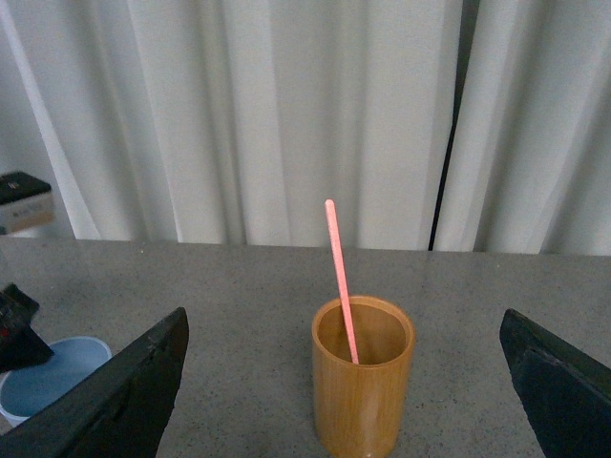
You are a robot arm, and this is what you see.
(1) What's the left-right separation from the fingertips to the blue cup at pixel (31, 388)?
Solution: left by 23.3 centimeters
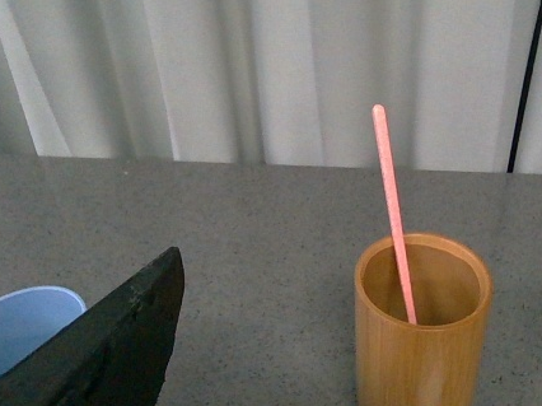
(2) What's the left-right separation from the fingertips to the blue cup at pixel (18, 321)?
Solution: left by 21.7 centimeters
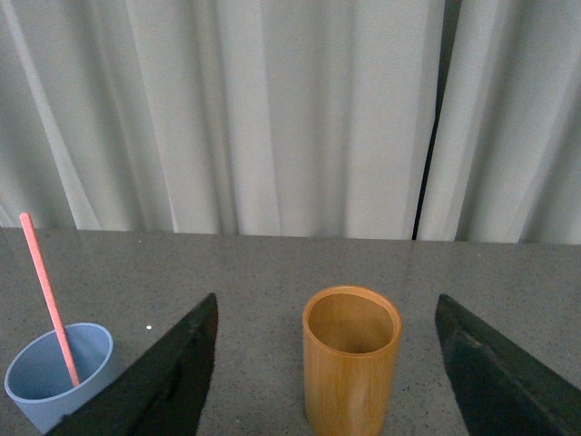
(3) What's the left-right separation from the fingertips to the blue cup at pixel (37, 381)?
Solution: left by 23.0 centimeters
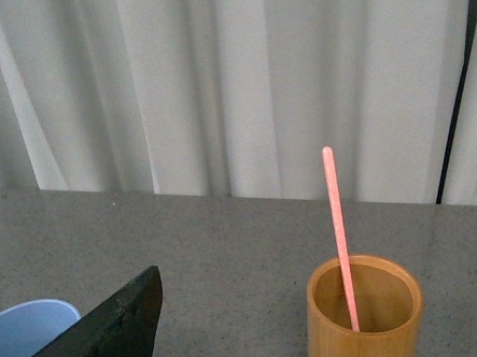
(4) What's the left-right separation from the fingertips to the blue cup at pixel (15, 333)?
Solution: left by 22.1 centimeters
